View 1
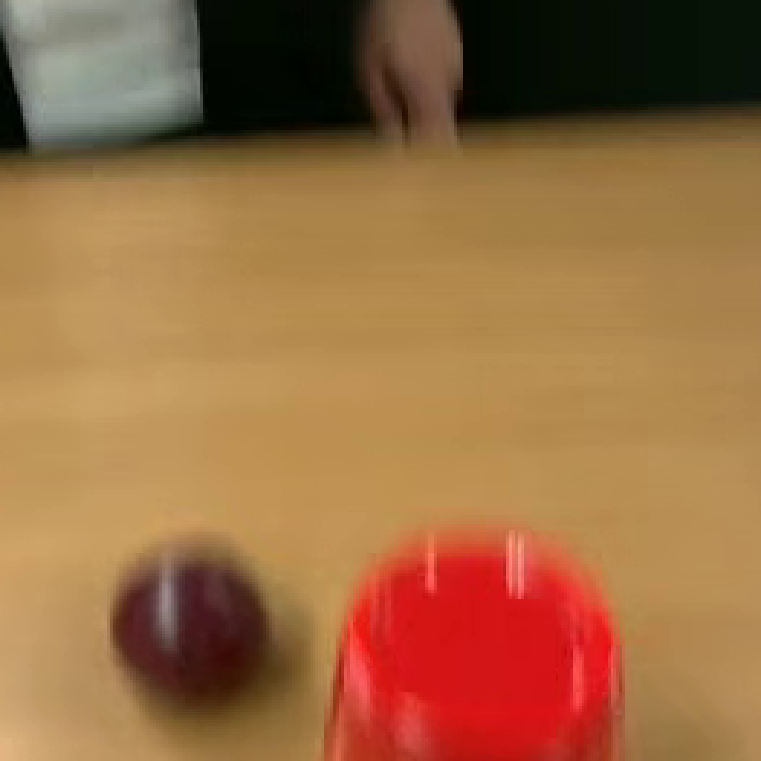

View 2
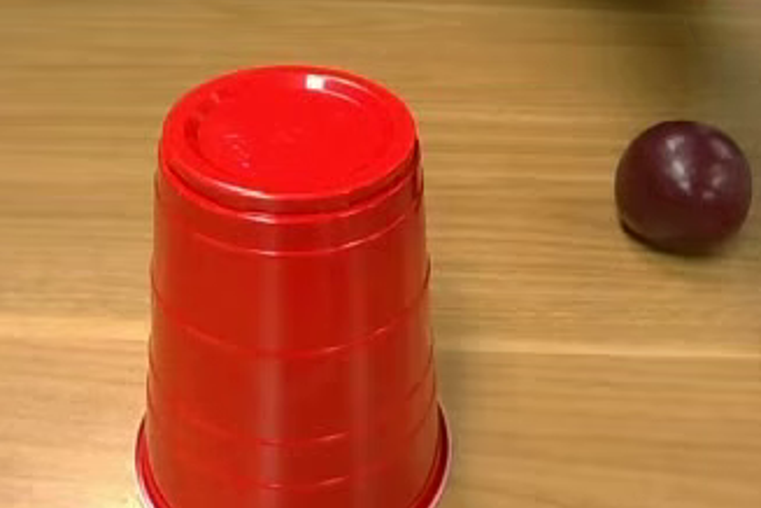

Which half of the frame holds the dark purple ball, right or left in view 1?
left
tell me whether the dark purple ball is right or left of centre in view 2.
right
